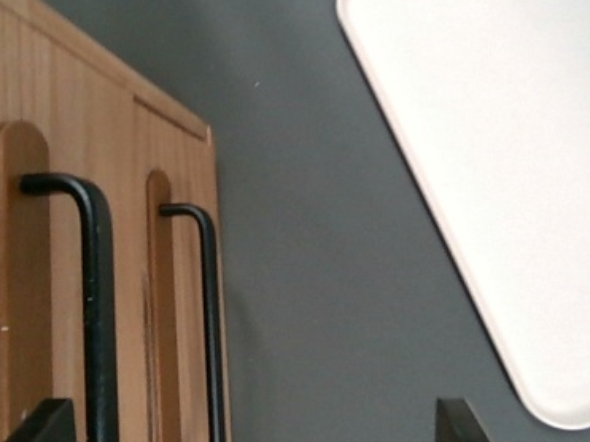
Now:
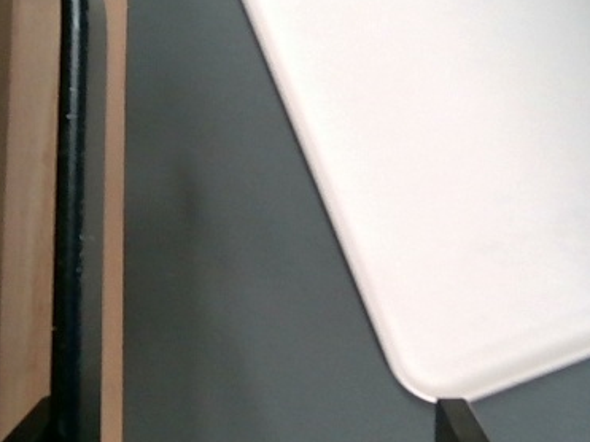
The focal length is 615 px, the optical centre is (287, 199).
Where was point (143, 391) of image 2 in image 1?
[297, 424]
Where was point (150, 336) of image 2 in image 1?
[300, 375]
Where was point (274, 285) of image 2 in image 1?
[409, 328]
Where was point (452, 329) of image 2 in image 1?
[572, 363]
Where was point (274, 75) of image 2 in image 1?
[398, 142]
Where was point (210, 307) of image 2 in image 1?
[353, 349]
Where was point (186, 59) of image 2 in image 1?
[318, 130]
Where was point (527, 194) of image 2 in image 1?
out of view
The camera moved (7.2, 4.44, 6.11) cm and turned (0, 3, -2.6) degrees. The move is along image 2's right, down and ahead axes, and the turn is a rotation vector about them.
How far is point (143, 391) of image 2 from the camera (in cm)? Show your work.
In image 1: (297, 424)
Lens distortion: small
With the camera's turn undone = (297, 424) rotated by (0, -3, 2.6) degrees = (255, 424)
Disparity in x = 255 - 143 = 112 px
Pixels from centre = 255 - 287 = -32 px
Depth = (focal length * move right - pixels from centre * move ahead) / disparity = (615 * 7.2 - (-32) * 6.11) / 112 = (4428 - (-195.52)) / 112 = 4623.52 / 112 = 41.3 cm
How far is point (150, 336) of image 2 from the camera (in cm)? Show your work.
In image 1: (300, 375)
Lens distortion: small
With the camera's turn undone = (300, 375) rotated by (0, -3, 2.6) degrees = (260, 375)
Disparity in x = 260 - 150 = 110 px
Pixels from centre = 260 - 287 = -27 px
Depth = (focal length * move right - pixels from centre * move ahead) / disparity = (615 * 7.2 - (-27) * 6.11) / 110 = (4428 - (-164.97)) / 110 = 4592.97 / 110 = 41.8 cm
